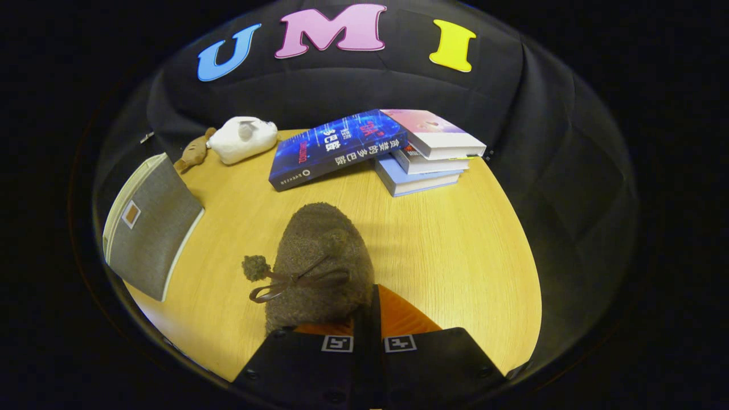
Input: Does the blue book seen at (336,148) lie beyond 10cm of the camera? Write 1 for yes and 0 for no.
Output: 1
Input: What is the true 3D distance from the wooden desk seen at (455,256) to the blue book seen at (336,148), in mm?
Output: 287mm
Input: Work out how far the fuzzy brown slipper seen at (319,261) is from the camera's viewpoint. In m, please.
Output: 0.119m
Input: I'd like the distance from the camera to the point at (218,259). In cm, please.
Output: 22.6cm
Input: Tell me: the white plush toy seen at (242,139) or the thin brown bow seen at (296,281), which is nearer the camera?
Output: The thin brown bow
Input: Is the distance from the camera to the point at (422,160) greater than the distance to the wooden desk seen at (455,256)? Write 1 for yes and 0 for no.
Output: 1
